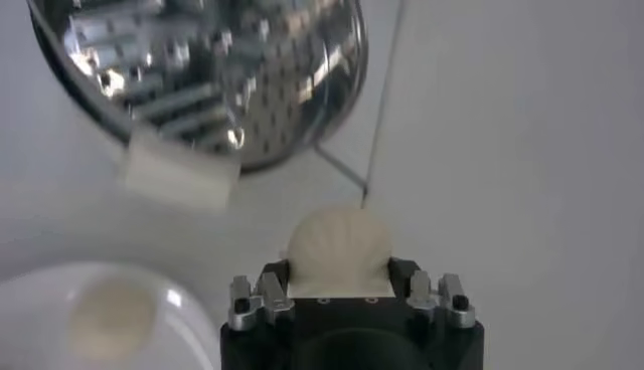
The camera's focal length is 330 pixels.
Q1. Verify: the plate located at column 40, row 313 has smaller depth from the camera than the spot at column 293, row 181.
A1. Yes

